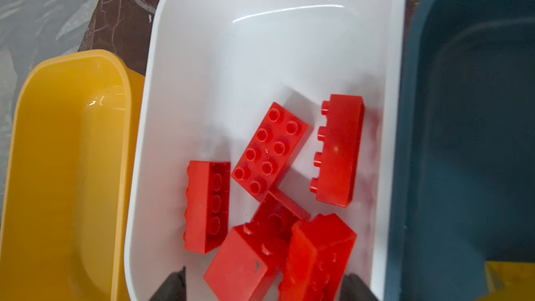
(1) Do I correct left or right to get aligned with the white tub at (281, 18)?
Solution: Right.
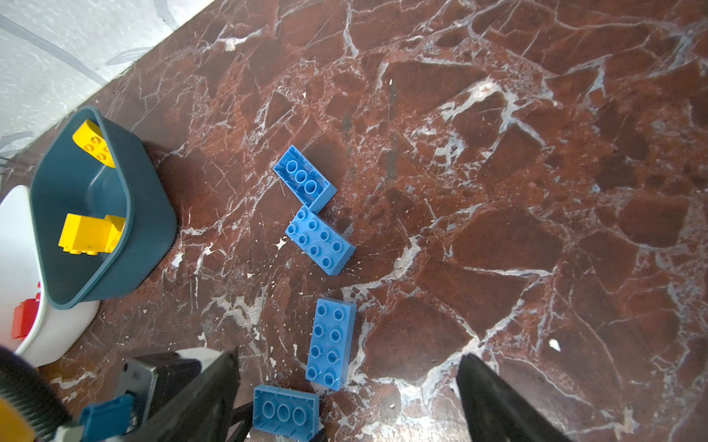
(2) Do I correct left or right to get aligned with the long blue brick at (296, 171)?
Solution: Left.
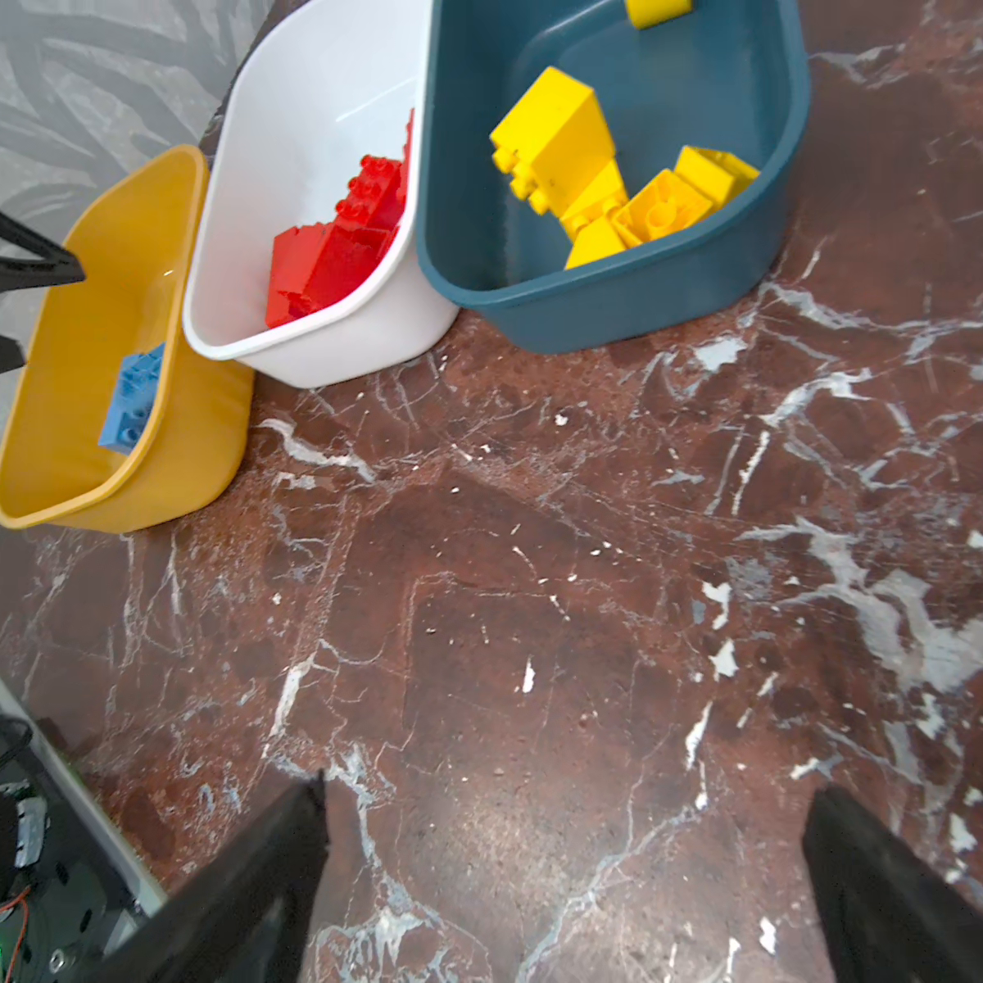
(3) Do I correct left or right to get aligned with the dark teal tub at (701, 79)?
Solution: Right.
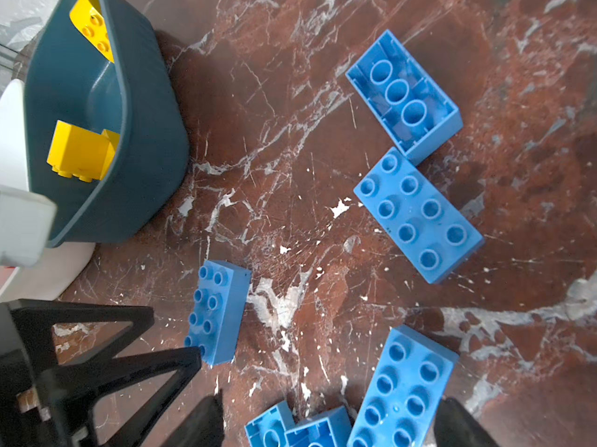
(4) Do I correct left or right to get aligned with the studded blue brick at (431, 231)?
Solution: Right.
